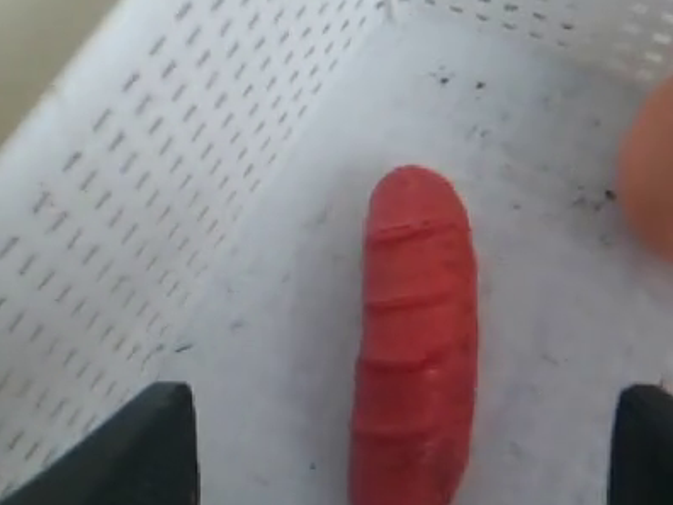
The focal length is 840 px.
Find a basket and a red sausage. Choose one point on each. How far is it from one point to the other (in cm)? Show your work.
Basket: at (466, 7), depth ≈ 25.4 cm
Red sausage: at (417, 354), depth ≈ 19.2 cm
Gap across the image ≈ 9.6 cm
Depth gap = 25.4 - 19.2 = 6.2 cm
Distance = sqrt(gap across the image^2 + depth gap^2) = sqrt(9.6^2 + 6.2^2) = 11.4 cm
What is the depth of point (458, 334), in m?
0.195
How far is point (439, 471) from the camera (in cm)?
18.5
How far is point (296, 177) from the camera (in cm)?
23.7
